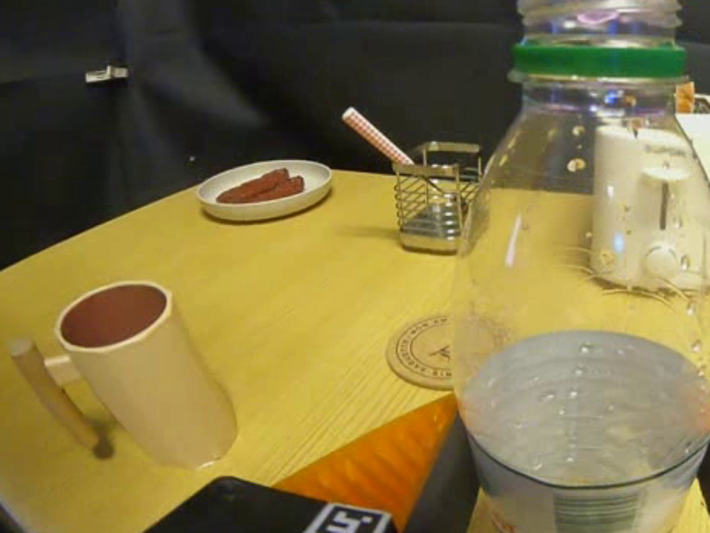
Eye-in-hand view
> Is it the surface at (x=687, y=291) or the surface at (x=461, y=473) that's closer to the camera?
the surface at (x=687, y=291)
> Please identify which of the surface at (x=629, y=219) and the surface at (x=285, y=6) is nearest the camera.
the surface at (x=629, y=219)
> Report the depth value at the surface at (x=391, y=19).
approximately 722 millimeters
